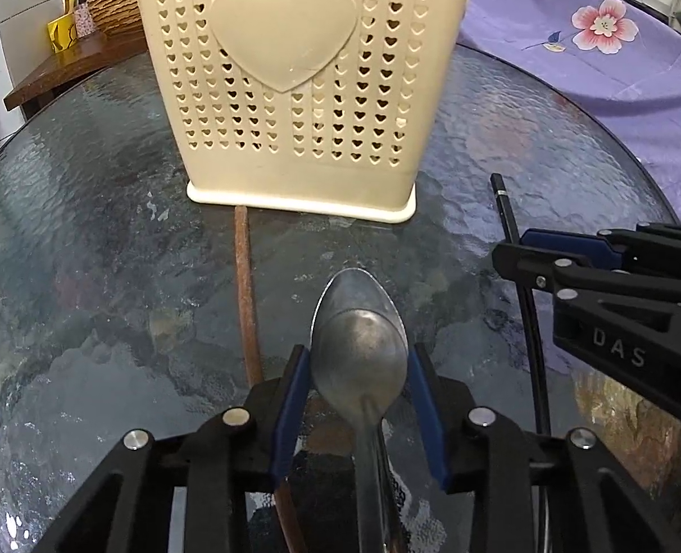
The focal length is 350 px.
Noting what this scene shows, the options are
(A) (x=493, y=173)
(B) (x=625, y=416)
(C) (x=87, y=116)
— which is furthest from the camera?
(C) (x=87, y=116)

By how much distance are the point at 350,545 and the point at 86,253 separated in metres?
0.20

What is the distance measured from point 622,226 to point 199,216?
30.1cm

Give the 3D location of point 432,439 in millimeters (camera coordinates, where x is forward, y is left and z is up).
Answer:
(78, -23, -41)

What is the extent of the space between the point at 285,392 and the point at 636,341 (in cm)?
9.5

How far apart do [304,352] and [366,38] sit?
0.12 metres

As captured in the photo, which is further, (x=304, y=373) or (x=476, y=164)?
(x=476, y=164)

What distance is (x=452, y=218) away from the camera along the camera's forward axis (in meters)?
0.19

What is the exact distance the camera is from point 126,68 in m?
0.37

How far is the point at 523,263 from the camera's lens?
139 mm

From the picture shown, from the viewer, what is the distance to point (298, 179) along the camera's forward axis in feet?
0.56

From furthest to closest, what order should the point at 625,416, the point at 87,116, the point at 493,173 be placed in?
1. the point at 87,116
2. the point at 493,173
3. the point at 625,416

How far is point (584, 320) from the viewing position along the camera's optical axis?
0.248ft

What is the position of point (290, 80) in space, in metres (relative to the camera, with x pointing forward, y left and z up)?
(0.123, 0.021, 0.079)

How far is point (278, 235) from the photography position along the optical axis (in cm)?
17.7

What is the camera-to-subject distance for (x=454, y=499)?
104 millimetres

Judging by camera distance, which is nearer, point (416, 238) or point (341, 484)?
point (341, 484)

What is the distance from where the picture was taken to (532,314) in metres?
0.15

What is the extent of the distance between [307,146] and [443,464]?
13.9 cm

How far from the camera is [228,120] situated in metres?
0.15

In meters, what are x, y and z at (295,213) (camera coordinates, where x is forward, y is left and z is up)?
(0.187, 0.025, 0.034)

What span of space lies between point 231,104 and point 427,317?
0.13 m

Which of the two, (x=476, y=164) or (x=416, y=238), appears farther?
(x=476, y=164)
